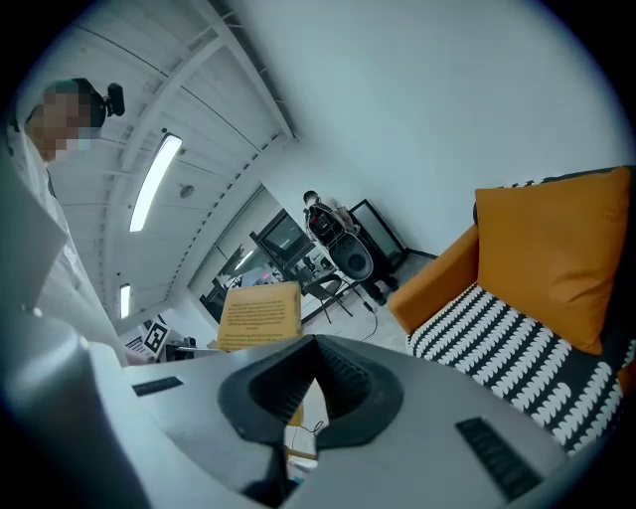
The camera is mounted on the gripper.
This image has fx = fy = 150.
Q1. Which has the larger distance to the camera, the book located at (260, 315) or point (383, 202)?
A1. point (383, 202)

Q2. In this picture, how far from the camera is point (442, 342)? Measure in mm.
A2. 411

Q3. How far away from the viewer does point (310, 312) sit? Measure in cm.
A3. 267.9

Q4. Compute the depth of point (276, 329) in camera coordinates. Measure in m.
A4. 0.247

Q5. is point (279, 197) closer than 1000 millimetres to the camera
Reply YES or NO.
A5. NO

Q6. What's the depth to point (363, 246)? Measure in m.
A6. 1.323

